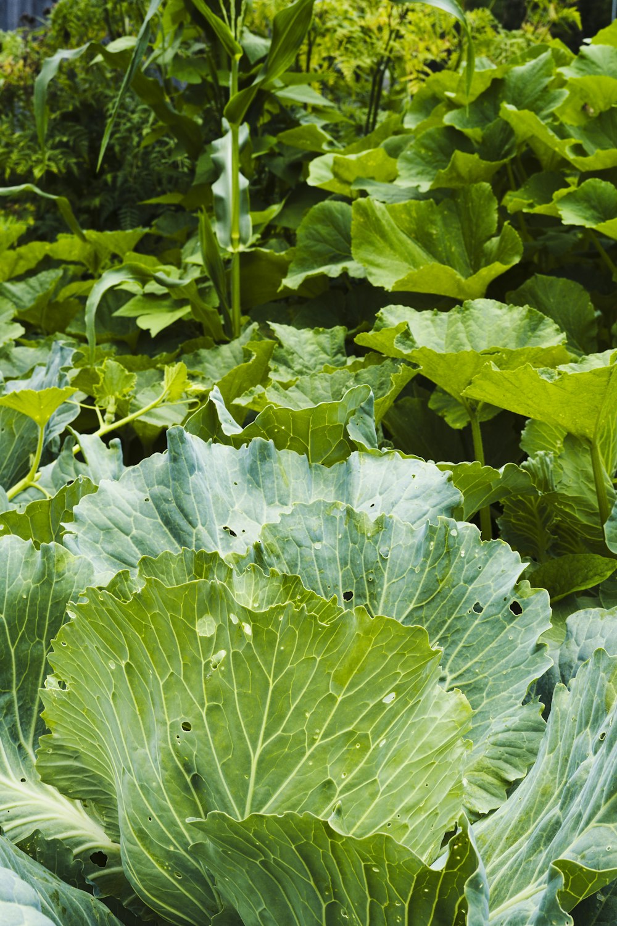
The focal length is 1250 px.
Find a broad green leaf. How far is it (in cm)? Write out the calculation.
Pixel: (245, 727)
Opposite edges: (45, 716), (459, 738)
Size in pixels = sqrt((459 - 45)**2 + (738 - 716)**2) = 415 px
Real size ~ 32.9 cm
Depth = focal length * real size / size in pixels = 1250 * 32.9 / 415 = 99.1 cm
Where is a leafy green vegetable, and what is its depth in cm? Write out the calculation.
Pixel: (435, 242)
Opposite edges: (351, 242), (520, 244)
Size in pixels = sqrt((520 - 351)**2 + (244 - 242)**2) = 169 px
Real size ~ 24.3 cm
Depth = focal length * real size / size in pixels = 1250 * 24.3 / 169 = 179.7 cm
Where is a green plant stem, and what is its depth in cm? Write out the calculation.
Pixel: (235, 214)
Opposite edges: (235, 58), (235, 336)
Size in pixels = 336 - 58 = 278 px
Real size ~ 42.7 cm
Depth = focal length * real size / size in pixels = 1250 * 42.7 / 278 = 192.0 cm
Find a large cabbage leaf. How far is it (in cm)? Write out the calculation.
Pixel: (237, 497)
Opposite edges: (76, 517), (445, 475)
Size in pixels = sqrt((445 - 76)**2 + (517 - 475)**2) = 371 px
Real size ~ 36.3 cm
Depth = focal length * real size / size in pixels = 1250 * 36.3 / 371 = 122.3 cm
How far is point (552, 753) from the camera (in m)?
1.06
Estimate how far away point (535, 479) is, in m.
1.43
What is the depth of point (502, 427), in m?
1.72
